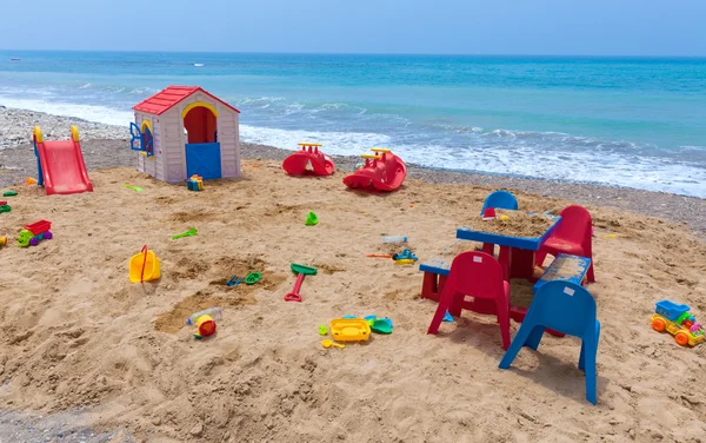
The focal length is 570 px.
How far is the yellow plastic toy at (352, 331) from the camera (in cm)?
457.8
